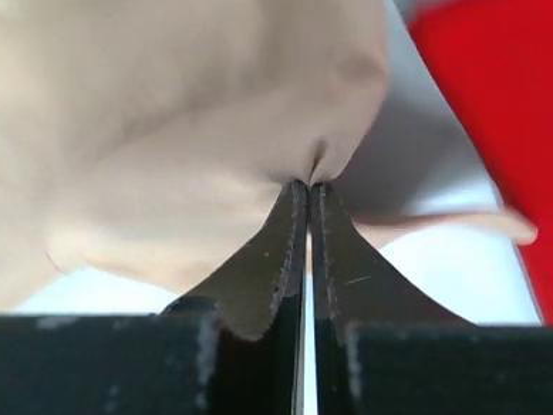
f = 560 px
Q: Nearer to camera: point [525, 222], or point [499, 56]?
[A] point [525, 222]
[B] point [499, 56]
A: B
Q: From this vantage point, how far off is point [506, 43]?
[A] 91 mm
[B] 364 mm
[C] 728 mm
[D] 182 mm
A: D
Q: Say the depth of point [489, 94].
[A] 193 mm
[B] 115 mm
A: A
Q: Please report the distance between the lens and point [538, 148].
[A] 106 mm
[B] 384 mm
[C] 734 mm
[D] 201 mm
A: D
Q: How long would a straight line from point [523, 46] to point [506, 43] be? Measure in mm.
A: 6 mm.
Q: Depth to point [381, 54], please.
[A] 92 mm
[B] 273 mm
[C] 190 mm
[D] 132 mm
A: C
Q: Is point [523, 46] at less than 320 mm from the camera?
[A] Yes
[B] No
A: A
